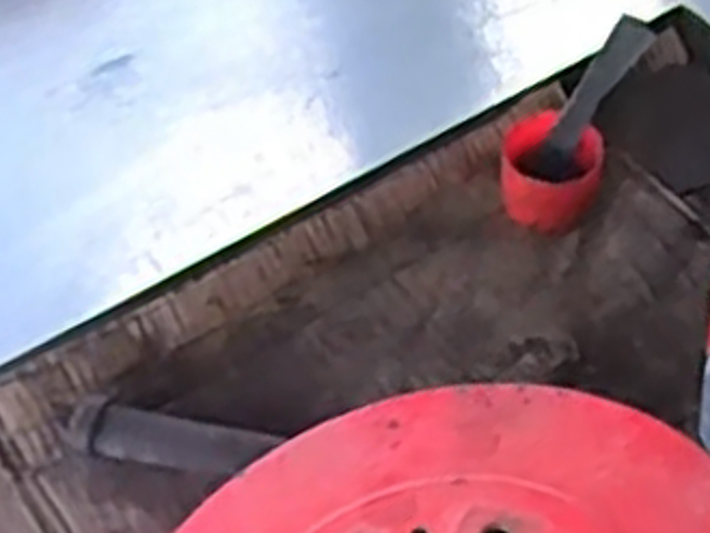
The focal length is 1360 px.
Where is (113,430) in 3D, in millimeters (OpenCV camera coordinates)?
(-136, 93, 791)

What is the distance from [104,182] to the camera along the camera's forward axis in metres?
2.169

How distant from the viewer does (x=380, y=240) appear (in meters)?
0.892

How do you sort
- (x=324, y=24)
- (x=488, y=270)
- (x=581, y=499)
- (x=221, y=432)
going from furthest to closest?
(x=324, y=24) → (x=488, y=270) → (x=221, y=432) → (x=581, y=499)

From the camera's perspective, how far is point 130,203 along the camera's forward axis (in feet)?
6.976

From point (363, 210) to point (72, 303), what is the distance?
3.983 feet

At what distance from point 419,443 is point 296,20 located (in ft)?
6.115

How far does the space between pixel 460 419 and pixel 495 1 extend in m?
1.848

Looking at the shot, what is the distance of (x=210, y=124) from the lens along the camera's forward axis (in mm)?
2250

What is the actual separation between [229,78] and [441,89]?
1.188 ft

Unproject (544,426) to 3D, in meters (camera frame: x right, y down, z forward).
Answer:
(0.091, 0.077, 0.647)

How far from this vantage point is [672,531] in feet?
1.913

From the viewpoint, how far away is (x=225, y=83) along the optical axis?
235.1 cm

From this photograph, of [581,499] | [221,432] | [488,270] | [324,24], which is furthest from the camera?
[324,24]

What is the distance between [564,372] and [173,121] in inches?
60.60

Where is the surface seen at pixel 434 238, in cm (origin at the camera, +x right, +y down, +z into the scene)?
(5.2, -1.8, 89.1)

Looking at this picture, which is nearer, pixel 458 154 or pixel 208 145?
pixel 458 154

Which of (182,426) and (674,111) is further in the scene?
(674,111)

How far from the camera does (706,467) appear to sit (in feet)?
1.977

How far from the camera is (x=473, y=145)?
2.986 ft

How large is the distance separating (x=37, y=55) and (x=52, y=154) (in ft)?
1.362

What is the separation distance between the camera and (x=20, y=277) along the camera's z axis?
6.802ft

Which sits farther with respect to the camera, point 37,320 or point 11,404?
point 37,320
